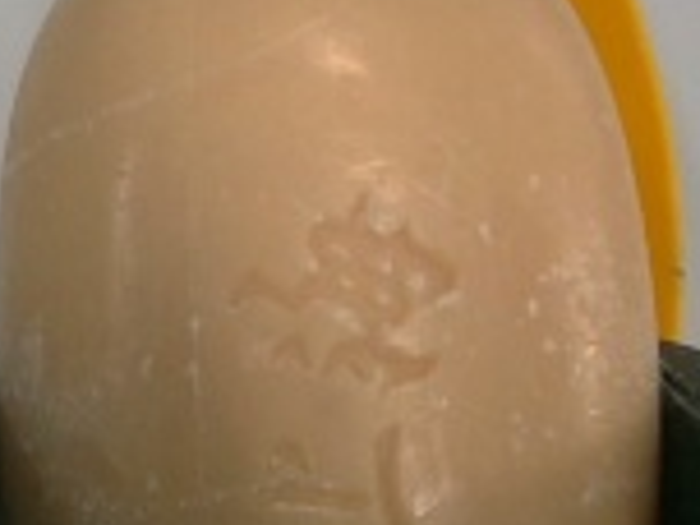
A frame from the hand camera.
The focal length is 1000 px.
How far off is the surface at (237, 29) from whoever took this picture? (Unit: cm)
8.0 centimetres
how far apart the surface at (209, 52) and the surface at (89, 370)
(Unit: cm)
2.6 centimetres
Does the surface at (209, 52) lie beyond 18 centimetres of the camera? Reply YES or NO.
NO
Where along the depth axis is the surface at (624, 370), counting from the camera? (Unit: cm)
8.6 centimetres
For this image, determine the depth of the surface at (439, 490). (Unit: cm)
7.6 centimetres
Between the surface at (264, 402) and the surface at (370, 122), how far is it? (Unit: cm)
2.3 centimetres
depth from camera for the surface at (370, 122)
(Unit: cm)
7.8 centimetres
